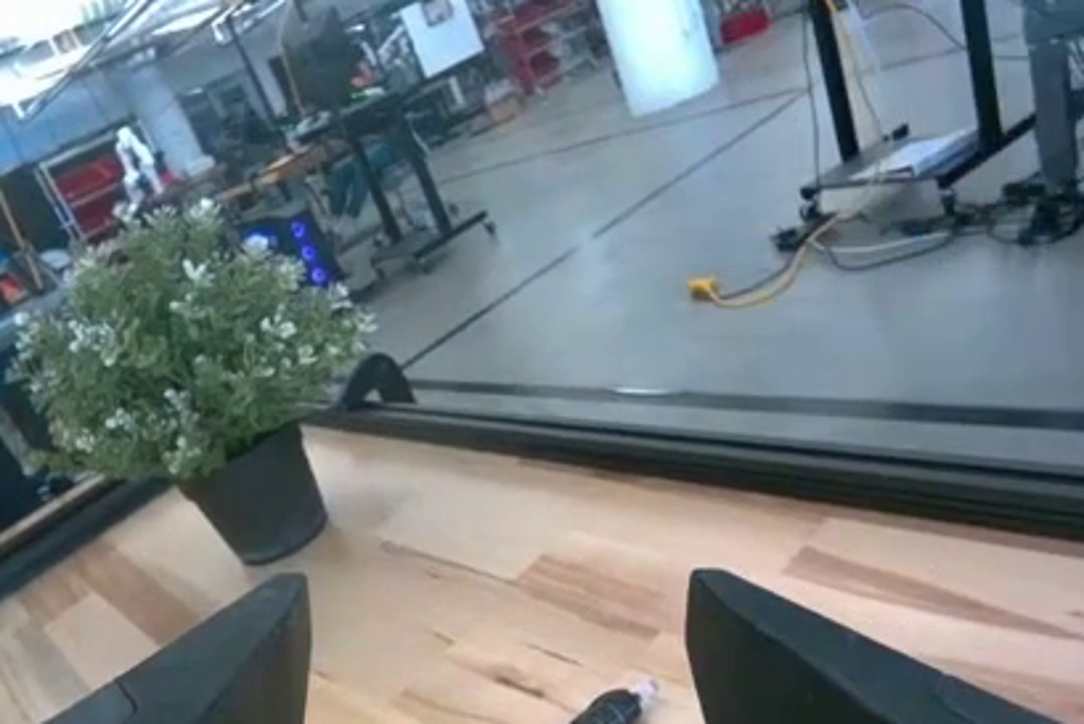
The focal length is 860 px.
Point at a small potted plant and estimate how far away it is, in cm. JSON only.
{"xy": [176, 367], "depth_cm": 46.8}
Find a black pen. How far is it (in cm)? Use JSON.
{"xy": [610, 714], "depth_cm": 30.8}
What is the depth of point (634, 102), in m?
5.239
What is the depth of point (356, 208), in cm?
485.4
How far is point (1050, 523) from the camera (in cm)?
30.6
